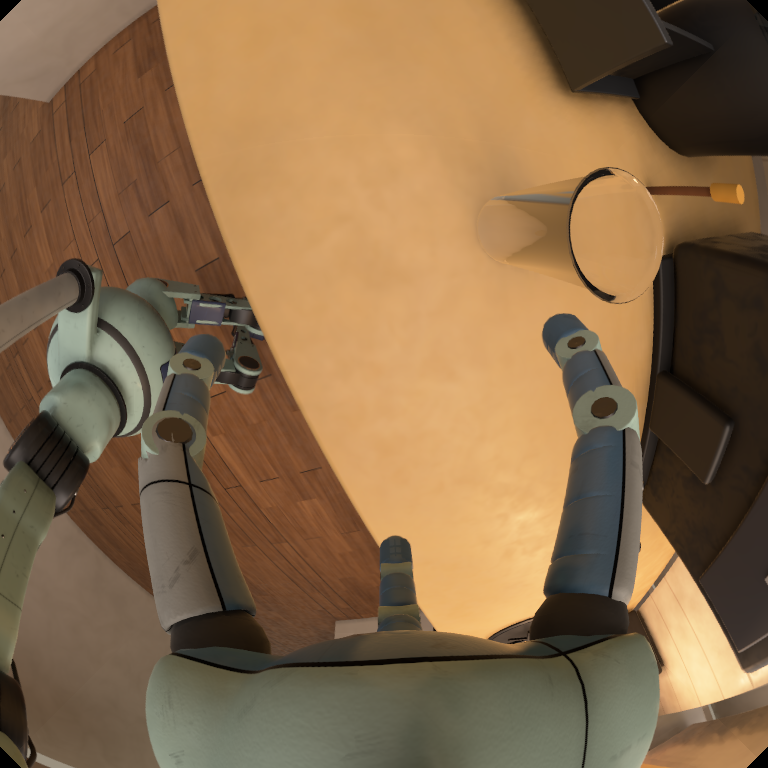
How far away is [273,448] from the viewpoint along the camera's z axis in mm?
1506

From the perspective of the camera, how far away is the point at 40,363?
4.023 feet

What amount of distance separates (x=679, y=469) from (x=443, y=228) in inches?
18.05

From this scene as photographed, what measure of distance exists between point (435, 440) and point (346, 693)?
1.147 feet

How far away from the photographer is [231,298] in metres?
0.788

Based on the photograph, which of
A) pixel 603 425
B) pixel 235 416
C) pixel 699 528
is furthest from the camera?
pixel 235 416

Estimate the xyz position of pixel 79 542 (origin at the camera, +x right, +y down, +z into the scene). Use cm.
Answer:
(-321.5, 167.3, 194.7)

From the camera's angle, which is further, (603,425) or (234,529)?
(234,529)

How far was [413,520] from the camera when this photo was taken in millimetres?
422

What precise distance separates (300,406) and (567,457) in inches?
14.04

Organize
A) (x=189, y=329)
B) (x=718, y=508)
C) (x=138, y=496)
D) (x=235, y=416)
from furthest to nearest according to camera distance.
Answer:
(x=138, y=496)
(x=235, y=416)
(x=189, y=329)
(x=718, y=508)

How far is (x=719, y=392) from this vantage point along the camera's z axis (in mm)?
216

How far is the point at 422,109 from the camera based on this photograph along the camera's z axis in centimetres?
20.7

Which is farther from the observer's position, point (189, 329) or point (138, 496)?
point (138, 496)

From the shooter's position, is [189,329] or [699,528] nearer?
[699,528]

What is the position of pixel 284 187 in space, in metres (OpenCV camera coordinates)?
(-0.088, -0.175, 0.236)

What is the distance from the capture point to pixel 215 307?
71.5cm

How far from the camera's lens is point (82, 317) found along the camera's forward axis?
343mm

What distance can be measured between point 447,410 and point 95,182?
1826 millimetres

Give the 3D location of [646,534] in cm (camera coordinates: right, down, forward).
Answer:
(63.7, 36.5, 52.5)

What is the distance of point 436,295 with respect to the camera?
0.286 metres

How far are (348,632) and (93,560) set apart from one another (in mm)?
2853

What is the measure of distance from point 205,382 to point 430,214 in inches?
9.47
